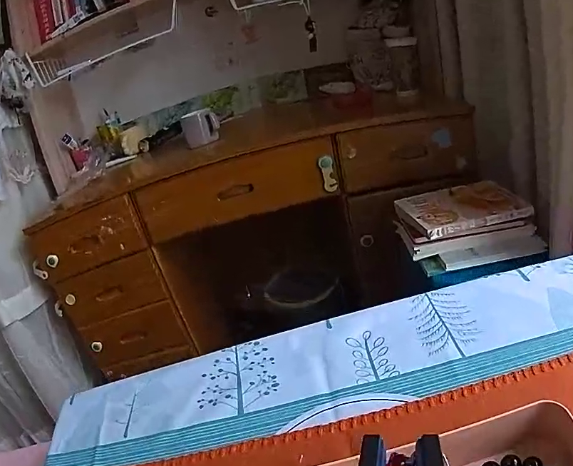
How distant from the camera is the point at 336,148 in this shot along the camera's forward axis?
100.2 cm

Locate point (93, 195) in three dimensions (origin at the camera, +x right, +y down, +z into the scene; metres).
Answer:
(-0.494, -0.116, 1.048)

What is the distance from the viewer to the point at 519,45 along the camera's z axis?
0.743 meters

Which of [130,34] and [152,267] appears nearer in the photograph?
[152,267]

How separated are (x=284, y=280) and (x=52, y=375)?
0.784 meters

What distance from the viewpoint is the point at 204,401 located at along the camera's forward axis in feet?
1.305

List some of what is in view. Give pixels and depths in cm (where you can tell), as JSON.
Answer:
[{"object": "wooden desk", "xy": [251, 190], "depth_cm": 104.0}, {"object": "red stone", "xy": [395, 462]}]

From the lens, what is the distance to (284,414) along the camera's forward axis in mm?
355

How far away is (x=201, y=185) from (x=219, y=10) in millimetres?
701

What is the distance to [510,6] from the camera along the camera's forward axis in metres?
0.724

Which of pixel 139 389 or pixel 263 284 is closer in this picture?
pixel 139 389

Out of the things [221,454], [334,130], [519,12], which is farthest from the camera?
[334,130]

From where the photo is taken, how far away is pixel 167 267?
1146 millimetres

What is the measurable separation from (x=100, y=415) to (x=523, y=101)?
2.987 ft

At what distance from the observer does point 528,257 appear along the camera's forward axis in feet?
2.515

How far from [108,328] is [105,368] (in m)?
0.148

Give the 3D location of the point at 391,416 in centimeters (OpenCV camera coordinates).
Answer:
(8.1, 14.4, 31.8)

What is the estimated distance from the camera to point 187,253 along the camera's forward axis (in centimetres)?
125.3
